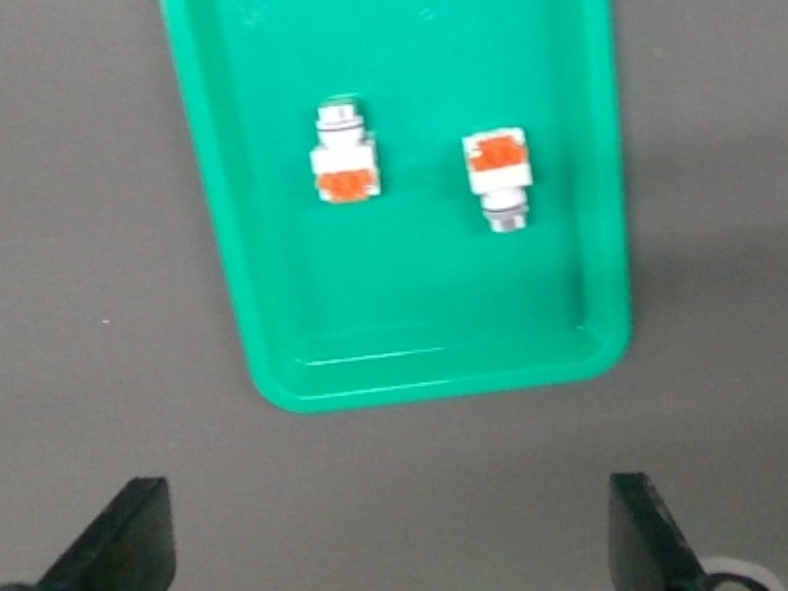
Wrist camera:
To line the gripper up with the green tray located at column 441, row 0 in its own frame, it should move 1.0 cm right and 18.6 cm up.
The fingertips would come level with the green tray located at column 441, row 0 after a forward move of 32.3 cm.
